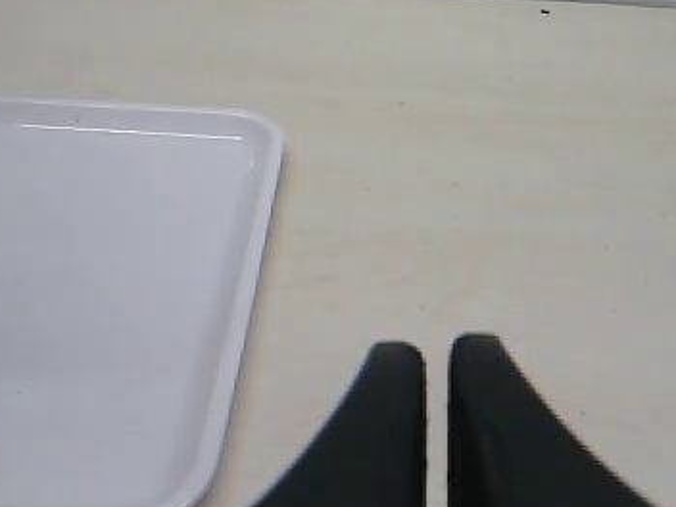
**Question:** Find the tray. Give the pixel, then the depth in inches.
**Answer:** [18, 302], 16.2 inches

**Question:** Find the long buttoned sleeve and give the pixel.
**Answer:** long buttoned sleeve not found

